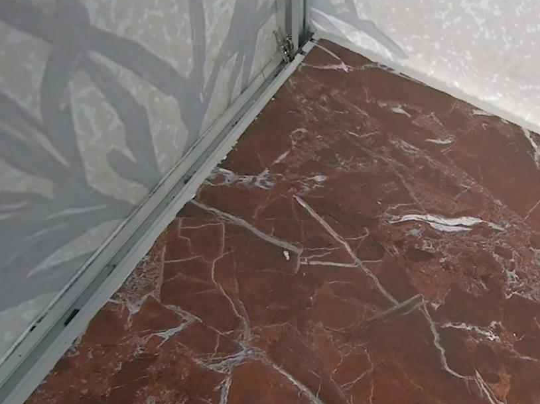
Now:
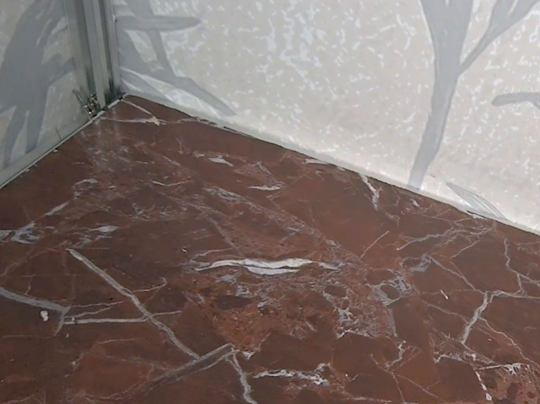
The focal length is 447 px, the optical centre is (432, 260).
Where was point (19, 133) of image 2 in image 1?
[238, 75]
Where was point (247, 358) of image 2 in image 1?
[434, 309]
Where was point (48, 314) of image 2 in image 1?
[288, 254]
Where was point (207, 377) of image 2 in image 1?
[406, 322]
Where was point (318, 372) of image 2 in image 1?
[491, 329]
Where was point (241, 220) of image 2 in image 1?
[422, 174]
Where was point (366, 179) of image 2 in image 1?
[528, 134]
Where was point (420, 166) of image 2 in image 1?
out of view
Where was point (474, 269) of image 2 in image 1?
out of view
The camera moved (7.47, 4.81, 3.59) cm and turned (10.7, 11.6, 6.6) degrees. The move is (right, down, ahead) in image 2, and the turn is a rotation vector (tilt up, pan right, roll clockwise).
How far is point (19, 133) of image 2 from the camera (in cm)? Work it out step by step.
Same point in image 1: (238, 75)
Lens distortion: small, but non-square pixels can throw off triangulation
Estimated depth ≈ 45.5 cm
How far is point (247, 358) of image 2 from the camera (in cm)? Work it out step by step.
Same point in image 1: (434, 309)
Lens distortion: small, but non-square pixels can throw off triangulation
Estimated depth ≈ 34.5 cm
